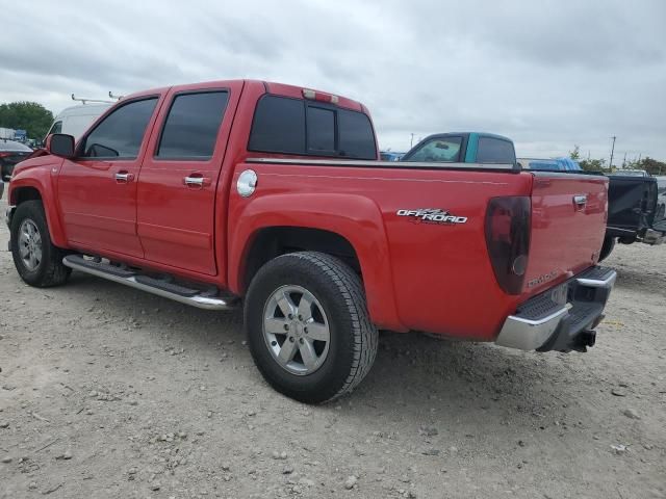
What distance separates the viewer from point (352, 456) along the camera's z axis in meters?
2.63

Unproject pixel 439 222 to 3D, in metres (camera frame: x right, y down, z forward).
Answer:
(0.49, -0.12, 2.47)

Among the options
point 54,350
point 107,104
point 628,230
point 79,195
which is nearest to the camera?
point 54,350

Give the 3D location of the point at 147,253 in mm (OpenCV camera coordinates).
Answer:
(-1405, 28, 4082)

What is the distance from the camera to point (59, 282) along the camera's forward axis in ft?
17.1

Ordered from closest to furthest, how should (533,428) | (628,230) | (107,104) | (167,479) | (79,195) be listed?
1. (167,479)
2. (533,428)
3. (79,195)
4. (628,230)
5. (107,104)

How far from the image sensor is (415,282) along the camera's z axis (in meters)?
2.59

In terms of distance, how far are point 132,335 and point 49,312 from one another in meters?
0.94

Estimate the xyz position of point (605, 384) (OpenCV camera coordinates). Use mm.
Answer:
(1844, 913, 3658)

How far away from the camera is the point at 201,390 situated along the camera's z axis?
3.24 metres

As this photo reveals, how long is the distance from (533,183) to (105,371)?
9.03 ft

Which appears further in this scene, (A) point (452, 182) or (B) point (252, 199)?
(B) point (252, 199)

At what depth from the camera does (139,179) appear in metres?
3.94

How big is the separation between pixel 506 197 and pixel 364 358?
1119 mm

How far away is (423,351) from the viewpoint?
4008mm

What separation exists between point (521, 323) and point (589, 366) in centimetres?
191

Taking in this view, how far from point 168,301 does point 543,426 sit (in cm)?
333

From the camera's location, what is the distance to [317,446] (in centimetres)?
270

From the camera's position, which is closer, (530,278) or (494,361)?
(530,278)

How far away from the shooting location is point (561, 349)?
9.35 ft

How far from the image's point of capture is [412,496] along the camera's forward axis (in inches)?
92.8

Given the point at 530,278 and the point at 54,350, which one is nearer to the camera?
the point at 530,278

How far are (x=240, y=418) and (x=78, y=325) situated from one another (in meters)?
1.99
